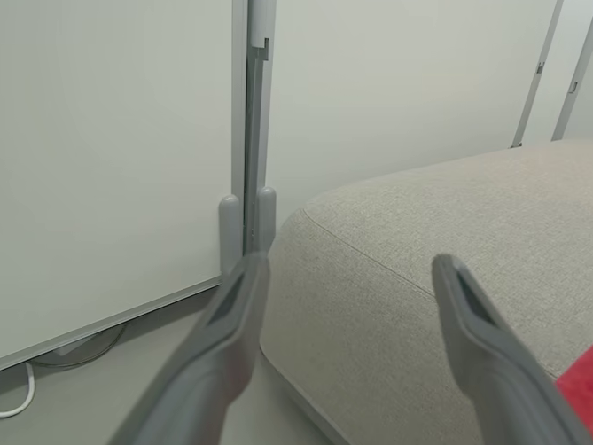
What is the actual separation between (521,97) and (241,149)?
1.018m

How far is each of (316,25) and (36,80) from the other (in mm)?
422

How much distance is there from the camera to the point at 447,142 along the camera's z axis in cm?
115.0

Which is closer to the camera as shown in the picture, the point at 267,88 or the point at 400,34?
the point at 267,88

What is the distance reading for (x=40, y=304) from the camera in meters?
0.648

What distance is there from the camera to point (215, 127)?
71.3 cm

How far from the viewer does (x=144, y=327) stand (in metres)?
0.822

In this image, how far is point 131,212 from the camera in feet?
2.228

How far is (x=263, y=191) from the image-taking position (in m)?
0.819

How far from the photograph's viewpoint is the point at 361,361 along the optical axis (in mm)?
433

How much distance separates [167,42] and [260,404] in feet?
1.767

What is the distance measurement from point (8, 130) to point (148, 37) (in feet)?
0.659

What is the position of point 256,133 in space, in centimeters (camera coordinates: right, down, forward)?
(-6.5, -15.2, 76.3)

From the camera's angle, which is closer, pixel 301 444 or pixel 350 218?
pixel 350 218

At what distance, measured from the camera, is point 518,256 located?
39.7cm

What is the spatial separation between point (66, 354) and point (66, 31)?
49.1 centimetres

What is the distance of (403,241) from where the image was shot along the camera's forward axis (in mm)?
442

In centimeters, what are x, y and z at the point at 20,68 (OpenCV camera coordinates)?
(-30.4, -17.1, 52.7)

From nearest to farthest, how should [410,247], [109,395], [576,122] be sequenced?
[410,247]
[109,395]
[576,122]

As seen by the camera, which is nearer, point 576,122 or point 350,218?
point 350,218

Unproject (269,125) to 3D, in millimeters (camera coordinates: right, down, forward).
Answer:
(-45, -169, 773)

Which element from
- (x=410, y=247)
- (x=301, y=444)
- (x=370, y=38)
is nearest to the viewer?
(x=410, y=247)

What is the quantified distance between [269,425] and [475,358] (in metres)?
0.636
